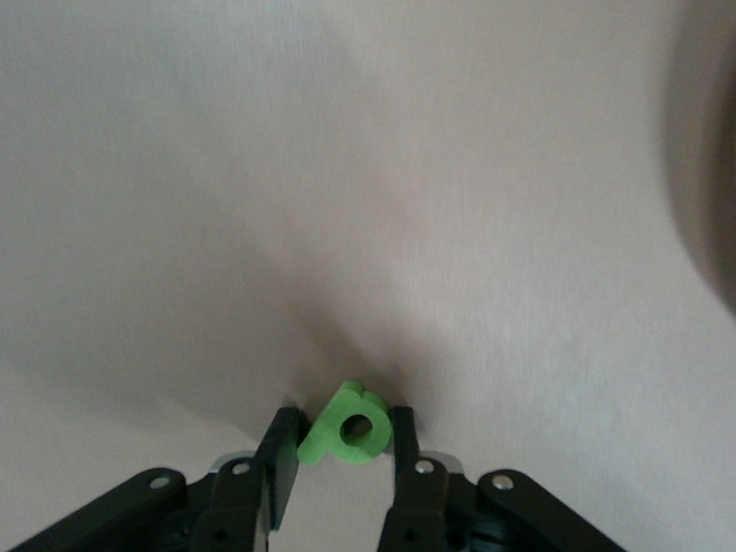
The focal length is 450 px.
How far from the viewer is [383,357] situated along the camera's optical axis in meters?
0.153

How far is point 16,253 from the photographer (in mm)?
144

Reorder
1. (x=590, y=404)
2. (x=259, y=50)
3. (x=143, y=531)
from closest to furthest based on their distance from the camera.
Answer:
(x=143, y=531)
(x=259, y=50)
(x=590, y=404)

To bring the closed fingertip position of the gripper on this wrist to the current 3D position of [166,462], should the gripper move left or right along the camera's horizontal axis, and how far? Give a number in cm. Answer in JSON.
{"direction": "left", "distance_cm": 6.3}

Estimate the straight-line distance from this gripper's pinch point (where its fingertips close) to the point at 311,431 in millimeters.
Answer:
23

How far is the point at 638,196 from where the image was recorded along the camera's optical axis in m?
0.145

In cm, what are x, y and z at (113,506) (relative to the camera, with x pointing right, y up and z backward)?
(-5.8, -5.1, -9.9)

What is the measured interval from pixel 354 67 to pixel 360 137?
0.021 m

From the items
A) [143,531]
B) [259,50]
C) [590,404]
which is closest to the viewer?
[143,531]

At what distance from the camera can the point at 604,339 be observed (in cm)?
15.3

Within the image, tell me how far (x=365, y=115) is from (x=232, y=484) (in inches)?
4.38

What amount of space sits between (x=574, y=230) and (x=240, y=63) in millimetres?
119

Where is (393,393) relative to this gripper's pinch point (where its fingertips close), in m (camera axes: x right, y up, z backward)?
(0.018, 0.023, 0.009)

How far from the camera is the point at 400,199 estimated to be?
14.4 centimetres

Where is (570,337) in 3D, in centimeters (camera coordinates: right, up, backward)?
(6.9, -1.9, -15.3)

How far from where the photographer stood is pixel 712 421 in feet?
0.522

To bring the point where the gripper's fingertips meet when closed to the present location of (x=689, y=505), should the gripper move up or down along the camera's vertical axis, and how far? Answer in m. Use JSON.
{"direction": "down", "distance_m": 0.021}

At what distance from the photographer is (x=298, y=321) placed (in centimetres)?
15.0

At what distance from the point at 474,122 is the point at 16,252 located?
154 millimetres

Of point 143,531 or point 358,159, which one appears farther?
point 358,159

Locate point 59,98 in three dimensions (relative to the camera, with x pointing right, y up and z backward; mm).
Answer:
(-97, 57, -137)

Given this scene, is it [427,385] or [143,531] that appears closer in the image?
[143,531]

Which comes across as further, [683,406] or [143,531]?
[683,406]

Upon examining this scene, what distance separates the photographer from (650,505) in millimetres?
164

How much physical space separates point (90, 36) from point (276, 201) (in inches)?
2.91

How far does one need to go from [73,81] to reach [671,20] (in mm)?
185

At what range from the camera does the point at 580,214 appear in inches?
5.74
